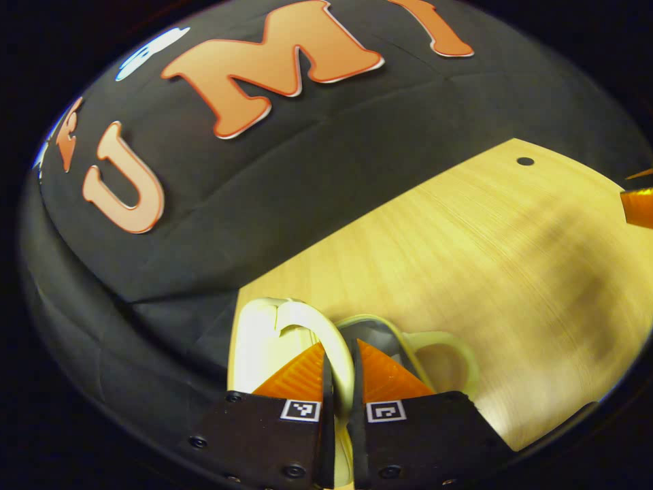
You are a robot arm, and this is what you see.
(1) Given the spot at pixel (x=268, y=157) and the spot at pixel (x=284, y=126), return the one farther from the camera. Answer in a sentence.
Solution: The spot at pixel (x=268, y=157), it's more distant.
(2) What is the Euclidean distance between the spot at pixel (x=258, y=106) and the spot at pixel (x=417, y=401) (cm)? Tell me briefly.
Solution: approx 48.3 centimeters
(3) Does the spot at pixel (x=417, y=401) appear deeper in the image than the spot at pixel (x=426, y=109)? Write 1 for yes and 0 for no.
Solution: 0
(4) The spot at pixel (x=426, y=109) and the spot at pixel (x=284, y=126): distance (cm)? Tell me briefly.
Solution: Roughly 26.9 centimeters in a straight line.
(5) How far away from the viewer does the spot at pixel (x=520, y=326) sit (cm)? Answer in a sentence.
Solution: It's roughly 18.5 centimeters from the lens.
(6) how far away is the spot at pixel (x=258, y=106) from the camera in this shot
In cm, please. Answer in a sentence.
Solution: Its depth is about 32.2 centimeters.
(7) distance the spot at pixel (x=443, y=297) and the spot at pixel (x=520, y=326)
In cm, please. Tell me briefly.
Solution: Just about 14.3 centimeters.
